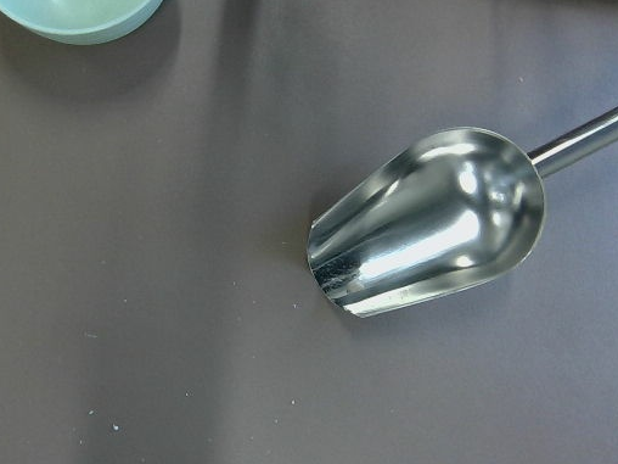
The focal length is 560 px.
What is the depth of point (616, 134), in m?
0.362
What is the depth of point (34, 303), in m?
0.382
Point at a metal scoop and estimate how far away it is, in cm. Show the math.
Position in the image: (450, 213)
Edges: (452, 129), (500, 273)
Apparent span = sqrt((500 - 452)**2 + (273 - 129)**2) = 152 px
Actual span ~ 9.5 cm
Depth = focal length * actual span / apparent span = 560 * 9.5 / 152 = 35.0 cm
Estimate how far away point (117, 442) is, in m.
0.368
